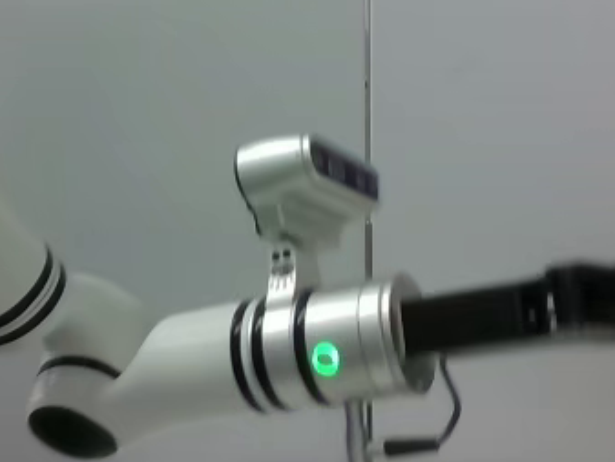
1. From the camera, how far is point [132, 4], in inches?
30.8 inches.
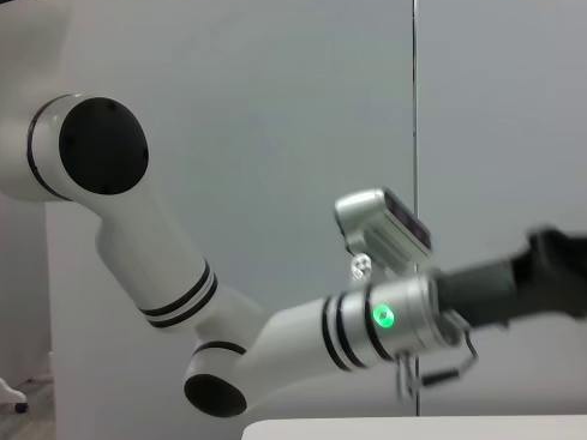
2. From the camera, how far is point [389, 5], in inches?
30.5 inches.
